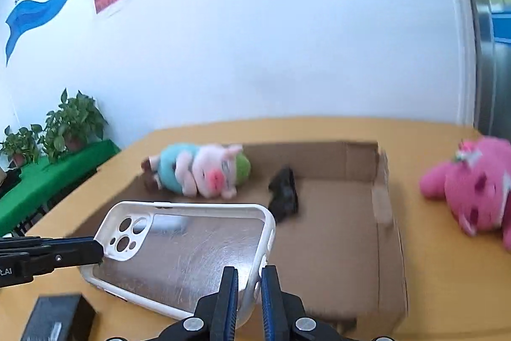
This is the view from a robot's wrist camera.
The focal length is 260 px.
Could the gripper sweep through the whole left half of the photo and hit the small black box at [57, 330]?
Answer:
yes
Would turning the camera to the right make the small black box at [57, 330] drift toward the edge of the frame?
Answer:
yes
